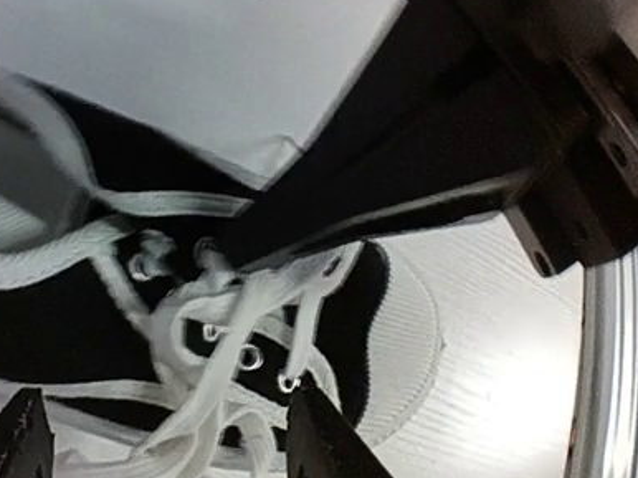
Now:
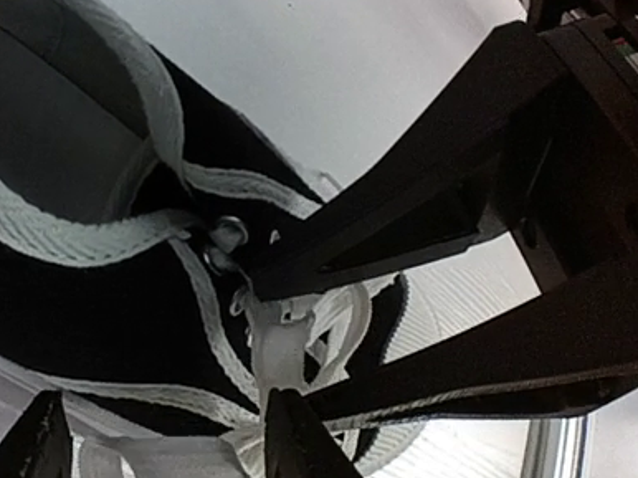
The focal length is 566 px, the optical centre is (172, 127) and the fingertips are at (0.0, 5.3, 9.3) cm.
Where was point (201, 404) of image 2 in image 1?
[155, 396]
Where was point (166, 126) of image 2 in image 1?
[74, 162]
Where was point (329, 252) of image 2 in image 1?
[263, 246]
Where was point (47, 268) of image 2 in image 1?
out of view
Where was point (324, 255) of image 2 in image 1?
[260, 249]
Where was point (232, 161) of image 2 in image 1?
[142, 183]
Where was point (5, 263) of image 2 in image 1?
out of view
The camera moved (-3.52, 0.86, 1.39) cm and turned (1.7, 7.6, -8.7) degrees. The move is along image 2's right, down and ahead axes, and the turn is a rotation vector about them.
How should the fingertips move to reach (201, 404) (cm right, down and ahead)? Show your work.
Match in image 1: (155, 396)
Lens distortion: significant, but it mostly cancels in the depth
With the camera's turn undone = (155, 396) rotated by (-1.7, -7.6, 8.7) degrees = (35, 410)
Disparity in x = 35 - 201 = -166 px
Pixels from centre = 35 - 172 = -137 px
Depth = (focal length × move right - pixels from centre × move ahead) / disparity = (566 × (-3.52) - (-137) × 1.39) / (-166) = (-1992.32 - (-190.43)) / (-166) = -1801.89 / (-166) = 10.9 cm
Right of the camera ≈ 0.6 cm
Down from the camera ≈ 5.8 cm
From the fingertips = (right, down, depth) - fingertips = (0.6, 5.8, 10.9) - (0.0, 5.3, 9.3) = (0.6, 0.5, 1.6) cm
Between the fingers? maybe
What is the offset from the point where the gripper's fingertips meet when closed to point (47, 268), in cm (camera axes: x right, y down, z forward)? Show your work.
Match in image 1: out of view, so can't triangulate
Depth ≈ 9.7 cm
Right of the camera = (x - centre x) × depth / focal length = (47 - 172) × 9.7 / 566 = -2.1 cm
Down from the camera = (y - centre y) × depth / focal length = (268 - 127) × 9.7 / 566 = 2.4 cm
From the fingertips = (right, down, depth) - fingertips = (-2.1, 2.4, 9.7) - (0.0, 5.3, 9.3) = (-2.1, -2.9, 0.4) cm
Between the fingers? no
